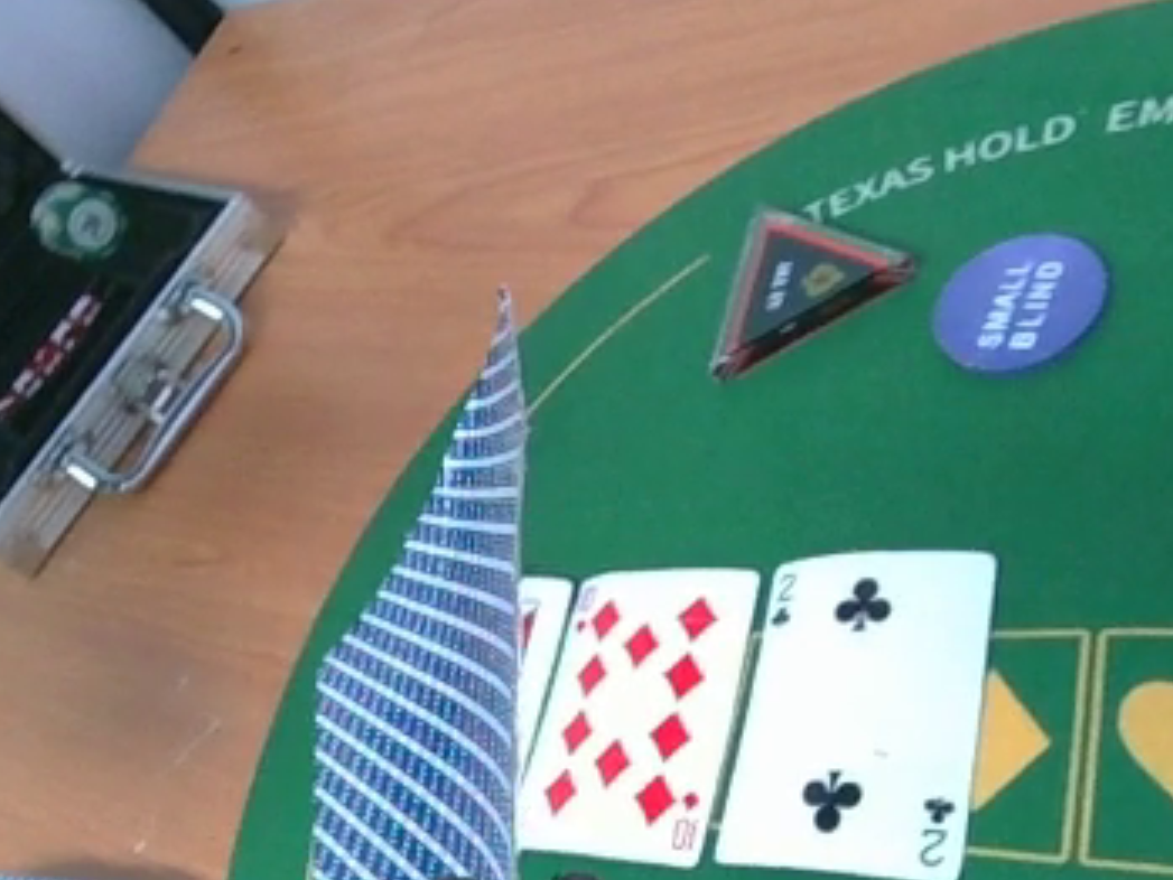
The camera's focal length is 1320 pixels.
Is the purple chip narrow enough for the jaws at an opening of 3 centimeters? (Y/N)
Answer: N
In the picture, would the purple chip be moved right or left to get to the dark red-edged triangle?
Answer: left
